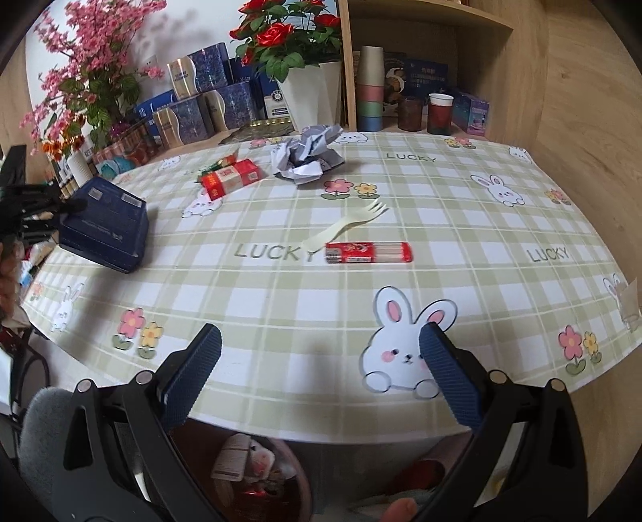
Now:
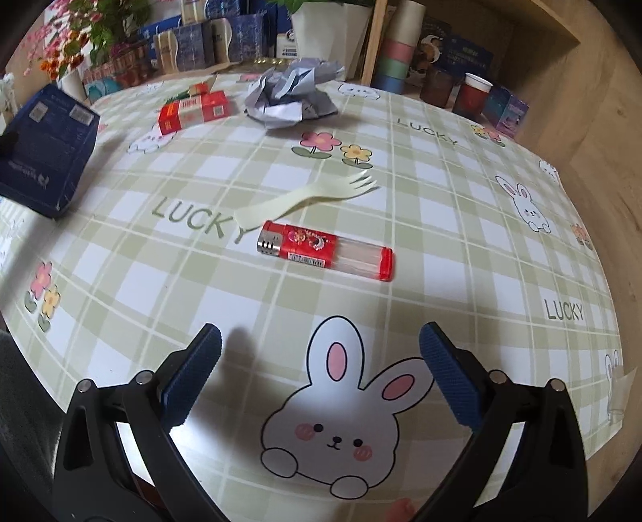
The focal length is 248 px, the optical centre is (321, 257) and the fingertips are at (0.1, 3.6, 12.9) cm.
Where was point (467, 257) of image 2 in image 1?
[458, 237]
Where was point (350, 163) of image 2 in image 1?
[364, 197]
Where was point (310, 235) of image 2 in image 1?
[356, 245]
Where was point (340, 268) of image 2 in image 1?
[379, 261]
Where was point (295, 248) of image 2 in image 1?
[350, 254]
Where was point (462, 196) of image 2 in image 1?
[446, 198]
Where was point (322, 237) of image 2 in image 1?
[364, 244]
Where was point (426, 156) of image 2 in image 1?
[414, 178]
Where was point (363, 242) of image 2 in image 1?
[389, 242]
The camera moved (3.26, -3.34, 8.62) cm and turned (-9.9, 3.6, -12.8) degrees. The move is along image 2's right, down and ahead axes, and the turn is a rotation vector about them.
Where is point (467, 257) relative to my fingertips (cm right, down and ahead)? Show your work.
Same point in image 1: (458, 237)
Lens distortion: noticeable, but triangulation still works here
With the camera's turn undone = (458, 237) rotated by (9.9, -3.6, 12.8) degrees = (446, 224)
Parallax in y = 224 − 257 = -33 px
Pixels from centre = 224 − 257 = -33 px
Depth = (focal length × move down − pixels from centre × move ahead) / parallax = (248 × (-3.34) − (-33) × 8.62) / (-33) = (-828.32 − (-284.46)) / (-33) = -543.86 / (-33) = 16.5 cm
Right of the camera ≈ 11.1 cm
Down from the camera ≈ 0.0 cm
Offset = (right, down, depth) − fingertips = (11.1, 0.0, 16.5) − (0.1, 3.6, 12.9) = (11.0, -3.6, 3.6) cm
Would closing now pinch that exact spot? no
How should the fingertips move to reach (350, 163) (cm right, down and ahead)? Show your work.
Same point in image 1: (364, 197)
Lens distortion: small
With the camera's turn undone = (364, 197) rotated by (9.9, -3.6, 12.8) degrees = (368, 161)
Parallax in x = 368 − 350 = 18 px
Pixels from centre = 368 − 321 = 47 px
Depth = (focal length × move right − pixels from centre × move ahead) / parallax = (248 × 3.26 − 47 × 8.62) / 18 = (808.48 − 405.14) / 18 = 403.34 / 18 = 22.4 cm
Right of the camera ≈ 2.7 cm
Down from the camera ≈ -9.0 cm
Offset = (right, down, depth) − fingertips = (2.7, -9.0, 22.4) − (0.1, 3.6, 12.9) = (2.6, -12.6, 9.5) cm
Would closing now pinch that exact spot? no
